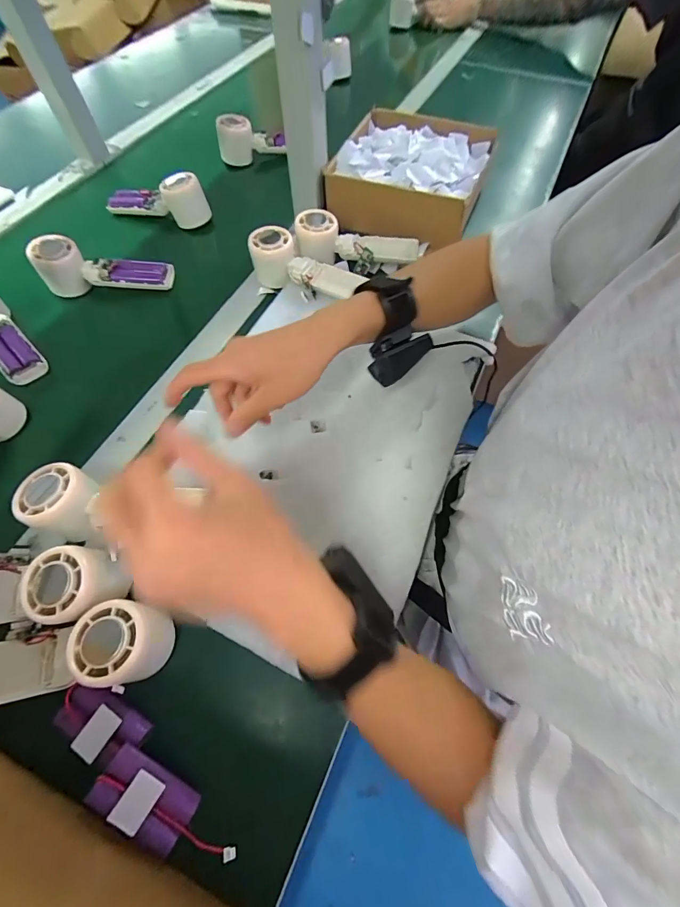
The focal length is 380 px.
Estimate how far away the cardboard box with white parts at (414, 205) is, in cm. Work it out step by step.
Edges: (326, 165), (478, 196)
Actual size ≈ 23.0 cm
Size in the image = √((478 - 326)² + (196 - 165)²) = 155 px
Depth = focal length · actual size / size in the image = 380 · 23.0 / 155 = 56.4 cm
